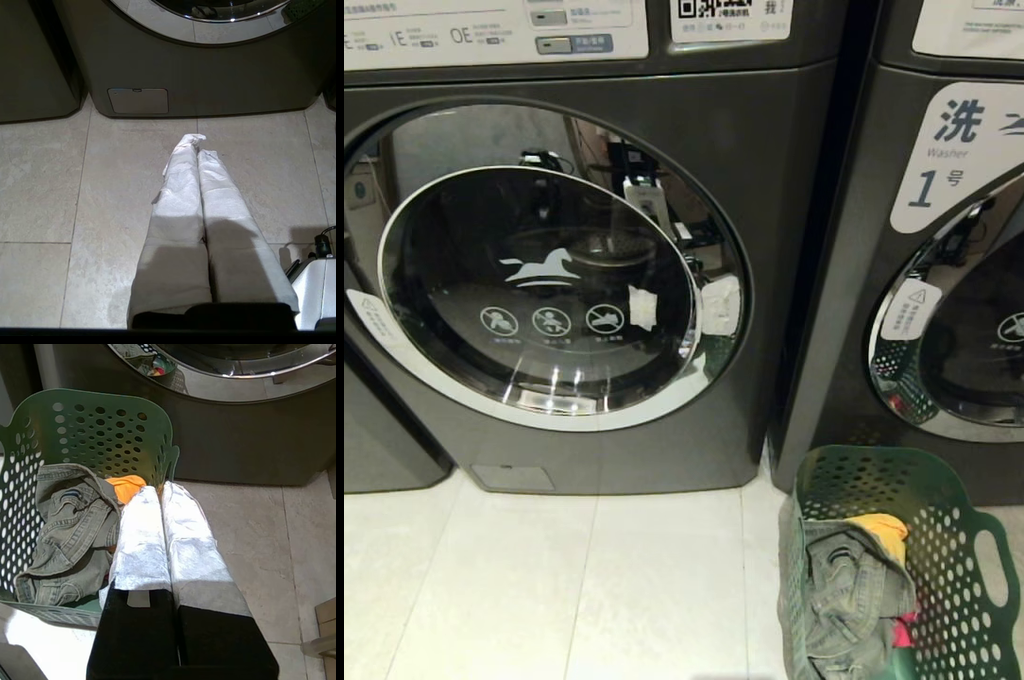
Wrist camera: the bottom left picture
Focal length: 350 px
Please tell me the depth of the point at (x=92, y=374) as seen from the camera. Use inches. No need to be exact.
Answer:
It's about 24 inches away.
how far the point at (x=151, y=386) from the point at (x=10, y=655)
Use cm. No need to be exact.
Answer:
approx 59 centimetres
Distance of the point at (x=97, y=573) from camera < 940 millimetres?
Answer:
yes
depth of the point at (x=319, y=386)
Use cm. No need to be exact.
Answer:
I'd estimate 61 centimetres.
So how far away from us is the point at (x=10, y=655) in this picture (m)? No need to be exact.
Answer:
Around 0.67 metres.
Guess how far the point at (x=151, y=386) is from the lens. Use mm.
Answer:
About 617 millimetres from the camera.
